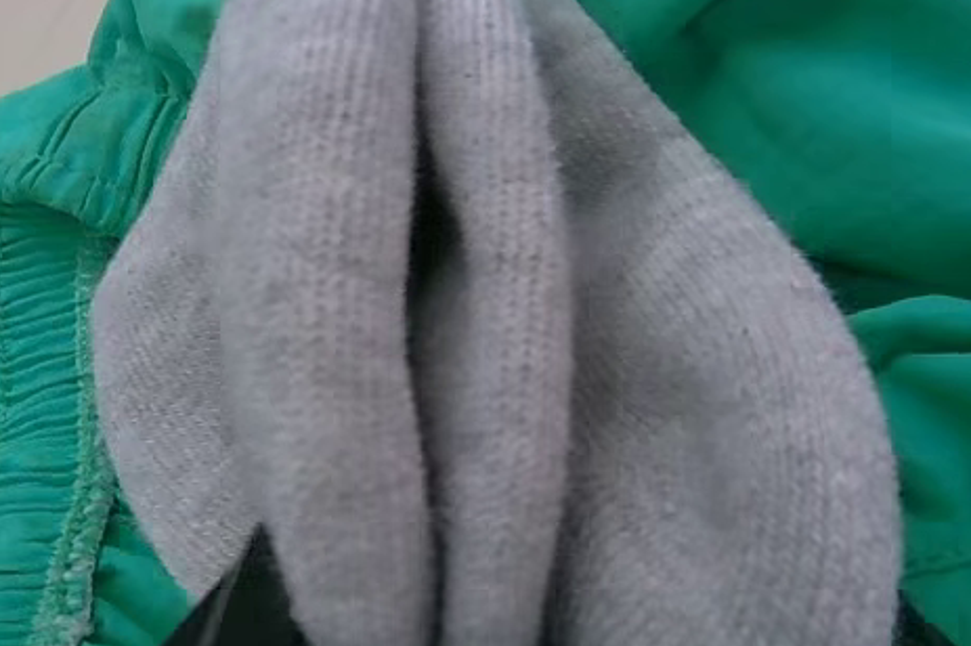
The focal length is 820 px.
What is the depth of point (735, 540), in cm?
6.3
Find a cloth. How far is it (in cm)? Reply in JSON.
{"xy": [724, 567], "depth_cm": 6.2}
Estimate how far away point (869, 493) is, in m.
0.061
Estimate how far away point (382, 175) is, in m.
0.069
